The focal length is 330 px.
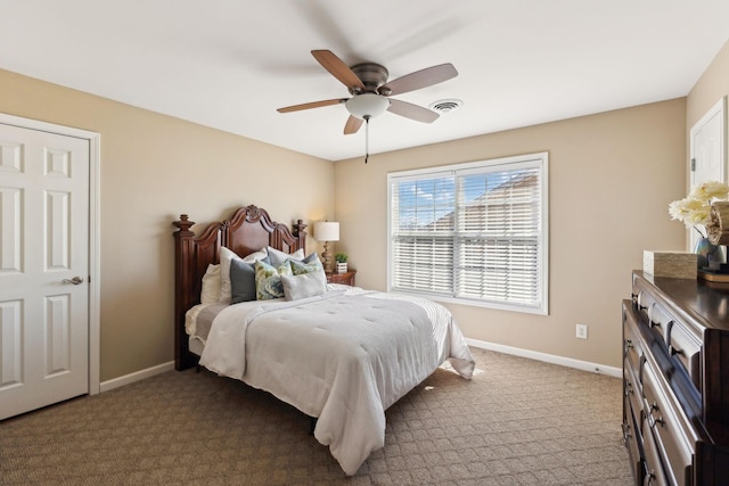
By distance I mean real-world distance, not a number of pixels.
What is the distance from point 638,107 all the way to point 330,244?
12.7 ft

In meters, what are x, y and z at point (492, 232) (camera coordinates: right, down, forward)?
(1.48, -0.12, 3.77)

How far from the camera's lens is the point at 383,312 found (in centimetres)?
261

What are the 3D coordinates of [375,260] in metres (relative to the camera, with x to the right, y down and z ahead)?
(0.16, 0.25, 4.71)

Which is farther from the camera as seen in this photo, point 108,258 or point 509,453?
point 108,258

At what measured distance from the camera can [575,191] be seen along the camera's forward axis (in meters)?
3.24

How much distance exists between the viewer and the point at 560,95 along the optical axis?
2.73 meters

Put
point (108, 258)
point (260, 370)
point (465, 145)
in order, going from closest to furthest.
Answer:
point (260, 370) < point (108, 258) < point (465, 145)

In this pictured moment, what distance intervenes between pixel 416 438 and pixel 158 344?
8.37 feet

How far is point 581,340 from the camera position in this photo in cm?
324

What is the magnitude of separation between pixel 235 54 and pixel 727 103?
9.93ft

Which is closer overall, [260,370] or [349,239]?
[260,370]

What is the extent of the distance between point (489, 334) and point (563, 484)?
6.79 feet

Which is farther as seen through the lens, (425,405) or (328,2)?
(425,405)

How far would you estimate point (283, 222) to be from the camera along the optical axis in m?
4.38

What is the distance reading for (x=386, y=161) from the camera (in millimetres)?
4574

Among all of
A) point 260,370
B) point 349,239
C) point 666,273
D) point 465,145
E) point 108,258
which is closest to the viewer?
point 666,273

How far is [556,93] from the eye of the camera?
8.88ft

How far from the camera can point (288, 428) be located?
7.47ft

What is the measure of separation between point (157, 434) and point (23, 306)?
1409 mm

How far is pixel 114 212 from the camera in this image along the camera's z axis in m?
2.85

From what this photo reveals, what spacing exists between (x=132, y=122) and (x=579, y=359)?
479 centimetres

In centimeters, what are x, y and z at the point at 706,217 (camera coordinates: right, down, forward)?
(150, -11, 144)
